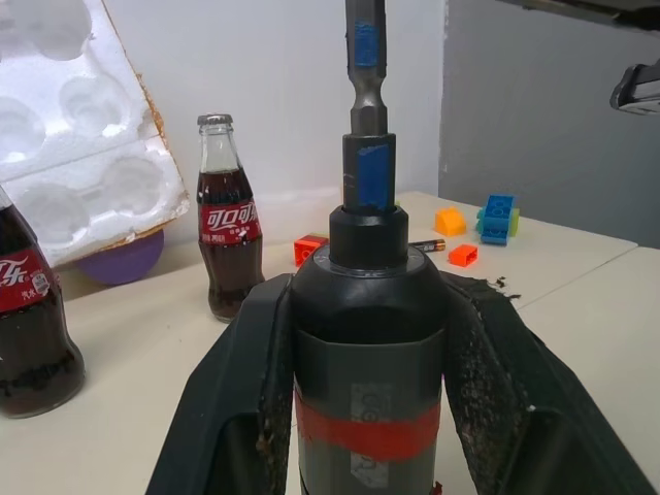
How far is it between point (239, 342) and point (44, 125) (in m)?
0.420

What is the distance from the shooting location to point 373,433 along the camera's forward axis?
0.084 metres

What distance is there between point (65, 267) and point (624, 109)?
0.461 m

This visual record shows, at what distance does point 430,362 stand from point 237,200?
296 mm

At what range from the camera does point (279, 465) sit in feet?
0.235

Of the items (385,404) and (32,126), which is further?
(32,126)

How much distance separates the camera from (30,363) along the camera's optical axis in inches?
10.31

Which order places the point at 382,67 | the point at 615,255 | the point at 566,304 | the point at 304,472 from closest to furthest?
the point at 382,67
the point at 304,472
the point at 566,304
the point at 615,255

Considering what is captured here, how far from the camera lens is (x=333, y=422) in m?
0.086

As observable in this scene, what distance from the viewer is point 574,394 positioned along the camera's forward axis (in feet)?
0.206

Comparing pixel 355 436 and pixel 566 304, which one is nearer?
pixel 355 436

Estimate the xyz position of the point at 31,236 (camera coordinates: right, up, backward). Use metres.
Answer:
(-0.194, 0.008, -0.262)

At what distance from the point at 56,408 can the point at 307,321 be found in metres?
0.283

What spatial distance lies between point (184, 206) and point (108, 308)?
5.18 inches

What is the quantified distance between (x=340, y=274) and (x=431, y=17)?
0.797m

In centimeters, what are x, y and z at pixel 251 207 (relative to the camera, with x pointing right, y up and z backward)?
(-7.0, 3.7, -36.4)

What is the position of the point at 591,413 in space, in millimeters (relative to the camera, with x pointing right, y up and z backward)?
(40, -25, -62)

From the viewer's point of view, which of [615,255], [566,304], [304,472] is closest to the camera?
[304,472]

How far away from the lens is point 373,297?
0.077 metres

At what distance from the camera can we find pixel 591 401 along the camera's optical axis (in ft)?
0.206

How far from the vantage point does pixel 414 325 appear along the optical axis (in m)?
0.078

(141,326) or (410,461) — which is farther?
(141,326)

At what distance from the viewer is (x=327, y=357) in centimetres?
8.1
